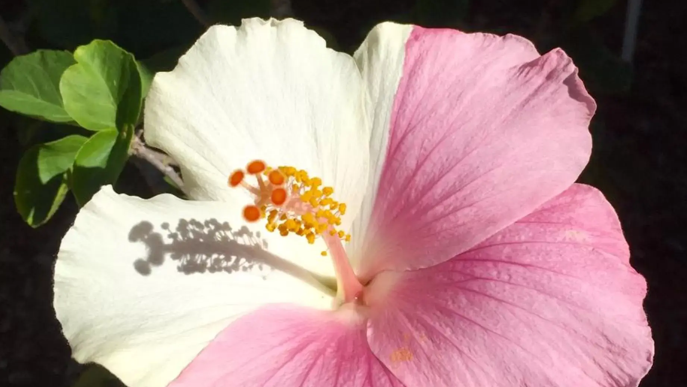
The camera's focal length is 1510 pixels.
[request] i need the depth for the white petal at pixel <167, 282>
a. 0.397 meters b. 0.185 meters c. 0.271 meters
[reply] a
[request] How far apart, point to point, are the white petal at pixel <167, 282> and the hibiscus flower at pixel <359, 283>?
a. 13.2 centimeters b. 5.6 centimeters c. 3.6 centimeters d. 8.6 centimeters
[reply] b
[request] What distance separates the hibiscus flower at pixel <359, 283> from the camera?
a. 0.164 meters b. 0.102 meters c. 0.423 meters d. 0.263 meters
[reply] c
